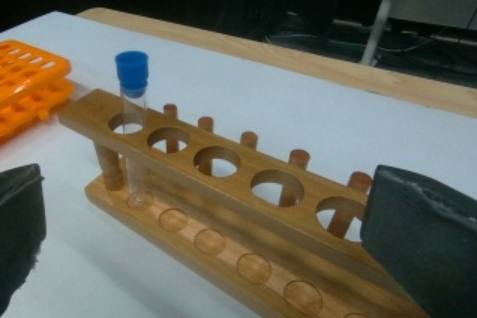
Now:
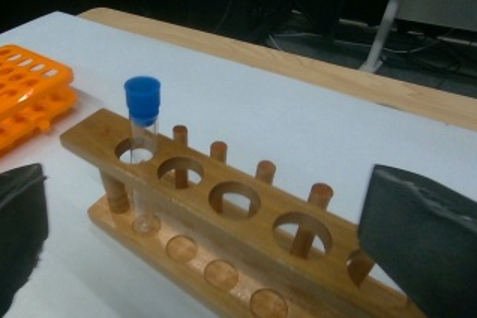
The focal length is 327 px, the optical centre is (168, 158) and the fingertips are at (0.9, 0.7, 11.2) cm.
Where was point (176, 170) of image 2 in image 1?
[166, 142]
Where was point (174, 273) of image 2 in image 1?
[166, 242]
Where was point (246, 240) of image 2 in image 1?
[227, 193]
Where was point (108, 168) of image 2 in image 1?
[102, 139]
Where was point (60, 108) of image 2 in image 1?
[58, 99]
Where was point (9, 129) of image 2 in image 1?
[10, 118]
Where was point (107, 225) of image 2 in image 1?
[103, 202]
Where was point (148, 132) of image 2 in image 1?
[138, 107]
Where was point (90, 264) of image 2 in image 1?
[88, 238]
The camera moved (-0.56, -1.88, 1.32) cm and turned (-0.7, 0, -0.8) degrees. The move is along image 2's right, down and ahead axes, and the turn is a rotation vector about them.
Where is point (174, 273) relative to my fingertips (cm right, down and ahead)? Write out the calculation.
Same point in image 1: (166, 242)
Lens distortion: small
With the camera's turn undone = (166, 242) rotated by (0.7, 0, 0.8) degrees = (165, 238)
Shift in y = 238 − 273 = -35 px
Pixels from centre = 238 − 158 = 80 px
Depth = (focal length × move down − pixels from centre × move ahead) / shift = (327 × (-1.88) − 80 × 1.32) / (-35) = (-614.76 − 105.6) / (-35) = -720.36 / (-35) = 20.6 cm
Right of the camera = (x − centre x) × depth / focal length = (174 − 168) × 20.6 / 327 = 0.4 cm
Down from the camera = (y − centre y) × depth / focal length = (273 − 158) × 20.6 / 327 = 7.2 cm
From the fingertips = (right, down, depth) − fingertips = (0.4, 7.2, 20.6) − (0.9, 0.7, 11.2) = (-0.5, 6.5, 9.4) cm
Is that point where the fingertips would close? no
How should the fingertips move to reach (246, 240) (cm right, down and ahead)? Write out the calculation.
Same point in image 1: (227, 193)
Lens distortion: small
With the camera's turn undone = (227, 193) rotated by (0.7, 0, 0.8) degrees = (226, 190)
Shift in y = 190 − 240 = -50 px
Pixels from centre = 190 − 158 = 32 px
Depth = (focal length × move down − pixels from centre × move ahead) / shift = (327 × (-1.88) − 32 × 1.32) / (-50) = (-614.76 − 42.24) / (-50) = -657 / (-50) = 13.1 cm
Right of the camera = (x − centre x) × depth / focal length = (246 − 168) × 13.1 / 327 = 3.1 cm
Down from the camera = (y − centre y) × depth / focal length = (240 − 158) × 13.1 / 327 = 3.3 cm
From the fingertips = (right, down, depth) − fingertips = (3.1, 3.3, 13.1) − (0.9, 0.7, 11.2) = (2.2, 2.6, 1.9) cm
Is that point where the fingertips would close? no
